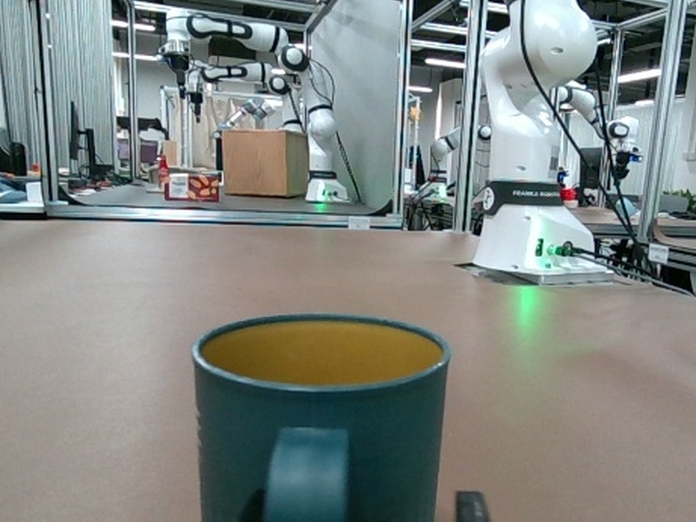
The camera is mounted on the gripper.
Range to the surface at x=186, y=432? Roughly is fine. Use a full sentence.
From the lens, the surface at x=186, y=432 is about 34 cm away.

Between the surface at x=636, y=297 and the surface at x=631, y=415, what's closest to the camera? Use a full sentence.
In this photo, of the surface at x=636, y=297 and the surface at x=631, y=415, the one closer to the camera is the surface at x=631, y=415.

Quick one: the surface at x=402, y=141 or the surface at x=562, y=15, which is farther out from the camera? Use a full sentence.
As for the surface at x=562, y=15 and the surface at x=402, y=141, the farther away is the surface at x=402, y=141.

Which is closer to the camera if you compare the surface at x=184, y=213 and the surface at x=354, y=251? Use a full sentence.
Between the surface at x=184, y=213 and the surface at x=354, y=251, the one closer to the camera is the surface at x=354, y=251.

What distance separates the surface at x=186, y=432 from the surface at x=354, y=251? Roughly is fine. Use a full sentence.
The real-world distance between the surface at x=186, y=432 and the surface at x=354, y=251 is approximately 80 cm.

